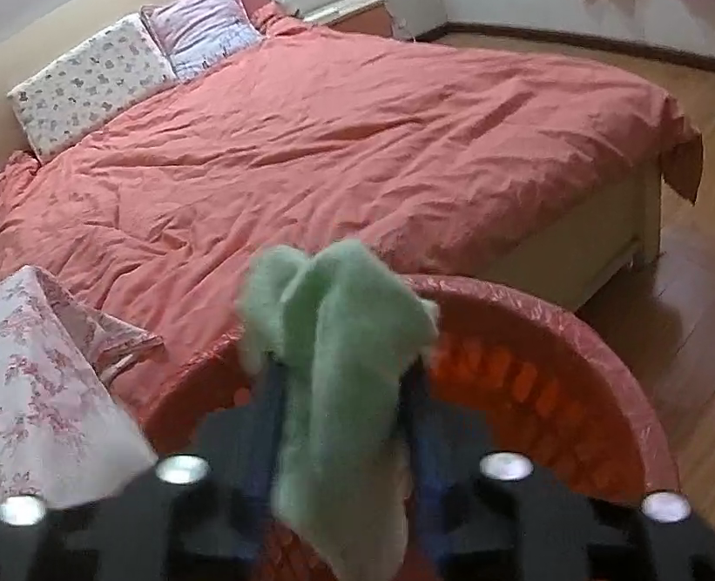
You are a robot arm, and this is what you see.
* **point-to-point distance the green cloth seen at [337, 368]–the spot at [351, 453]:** 18 mm
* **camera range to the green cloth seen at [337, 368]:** 107 mm
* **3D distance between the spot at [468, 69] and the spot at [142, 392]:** 1030 mm
